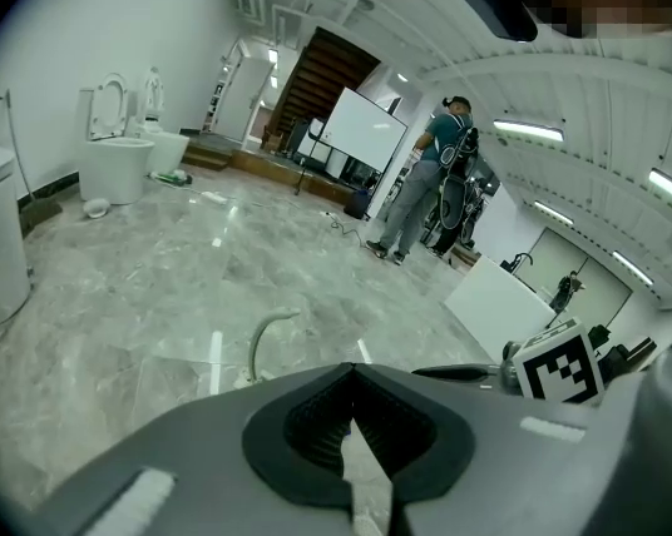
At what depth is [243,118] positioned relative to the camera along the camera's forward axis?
3267mm

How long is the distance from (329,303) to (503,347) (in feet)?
4.366

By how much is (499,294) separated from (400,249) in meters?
1.001

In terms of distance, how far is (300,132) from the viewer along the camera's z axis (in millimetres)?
3738

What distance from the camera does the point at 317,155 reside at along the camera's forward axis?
3.458m

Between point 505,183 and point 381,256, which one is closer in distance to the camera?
point 381,256

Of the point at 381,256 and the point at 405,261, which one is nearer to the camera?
the point at 381,256

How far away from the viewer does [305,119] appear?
3742 mm

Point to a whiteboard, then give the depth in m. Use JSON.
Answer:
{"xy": [357, 135], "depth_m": 2.423}

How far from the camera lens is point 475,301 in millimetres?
1306

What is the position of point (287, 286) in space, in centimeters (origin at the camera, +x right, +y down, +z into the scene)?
(-24.0, 8.9, 92.8)

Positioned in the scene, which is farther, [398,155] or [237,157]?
[398,155]

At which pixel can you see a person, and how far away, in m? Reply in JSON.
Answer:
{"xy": [424, 183], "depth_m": 1.470}

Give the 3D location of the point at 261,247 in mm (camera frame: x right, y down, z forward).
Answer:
(-451, -126, 1115)

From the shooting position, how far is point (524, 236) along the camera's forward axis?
410.4 centimetres

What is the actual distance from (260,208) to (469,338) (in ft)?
6.743

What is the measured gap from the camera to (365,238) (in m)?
2.140

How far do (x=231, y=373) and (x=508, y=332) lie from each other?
1.671 meters

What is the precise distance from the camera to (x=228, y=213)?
4.259ft
